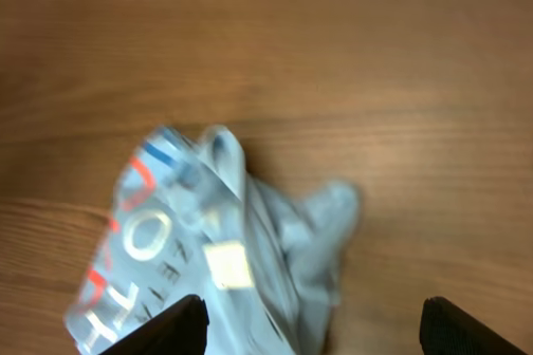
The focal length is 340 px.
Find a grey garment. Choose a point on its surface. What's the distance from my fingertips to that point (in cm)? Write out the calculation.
Where the fingertips would meet: pixel (312, 314), depth ~ 9.5 cm
Grey garment: pixel (195, 209), depth ~ 23.7 cm
Ahead = object depth - fingertip depth = 23.7 - 9.5 = 14.2 cm
Right of the fingertips ~ -8.1 cm
Down from the fingertips ~ -2.0 cm
Distance = sqrt(ahead**2 + right**2 + down**2) = sqrt(14.2**2 + (-8.1)**2 + (-2.0)**2) = 16.5 cm
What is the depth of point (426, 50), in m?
0.278
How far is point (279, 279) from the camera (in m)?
0.228
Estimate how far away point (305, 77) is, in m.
0.291
